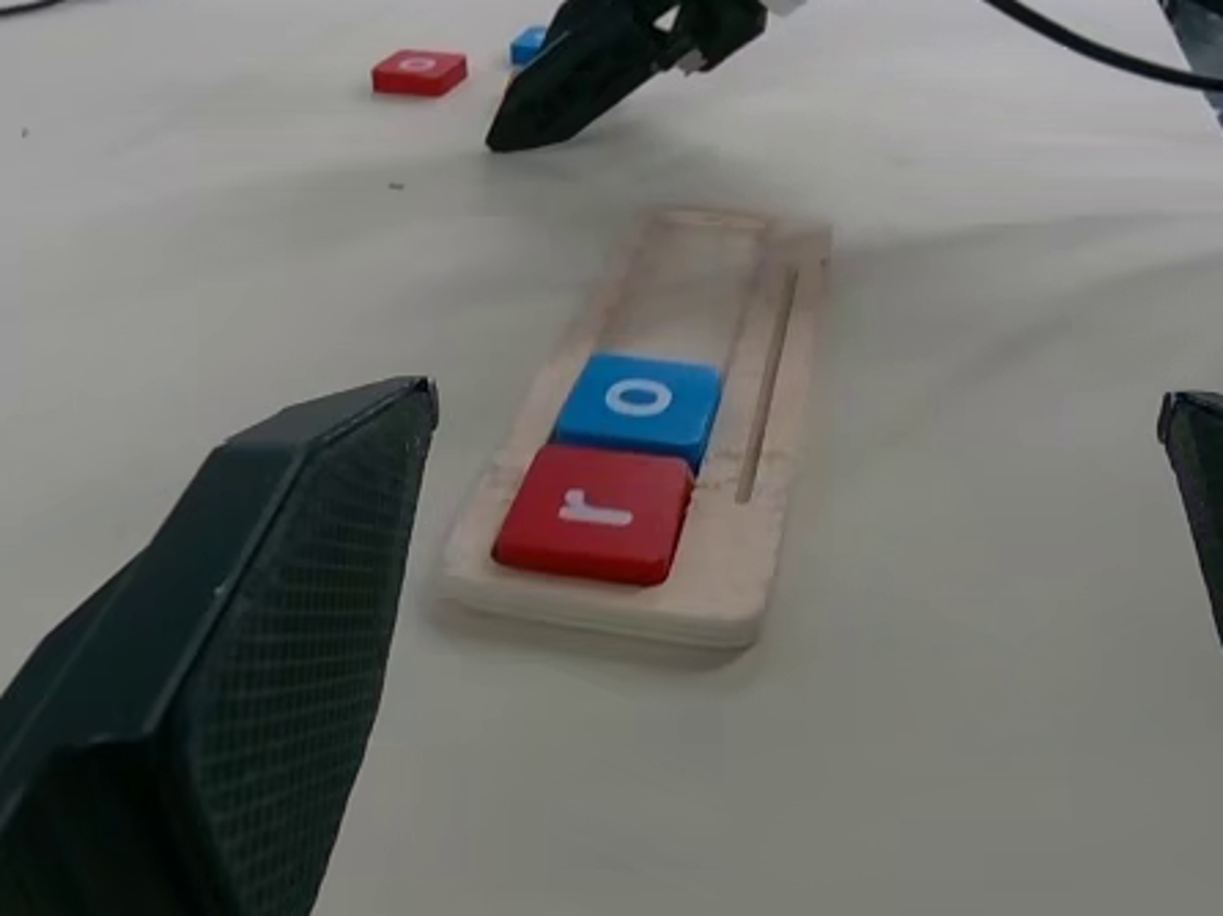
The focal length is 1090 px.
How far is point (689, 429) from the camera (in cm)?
25.2
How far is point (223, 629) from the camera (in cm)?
6.1
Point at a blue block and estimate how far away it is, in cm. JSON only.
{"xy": [643, 404], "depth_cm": 26.3}
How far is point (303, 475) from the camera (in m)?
0.07
